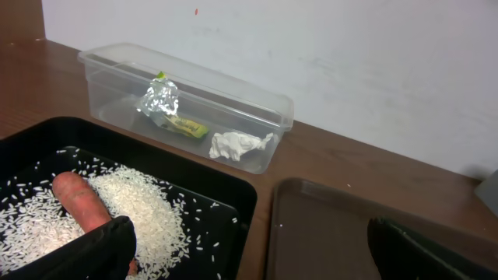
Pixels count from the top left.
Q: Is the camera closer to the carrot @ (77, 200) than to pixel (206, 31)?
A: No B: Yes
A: B
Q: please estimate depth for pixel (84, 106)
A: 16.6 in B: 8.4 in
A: A
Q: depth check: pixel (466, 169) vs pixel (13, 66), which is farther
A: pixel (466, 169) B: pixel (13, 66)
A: A
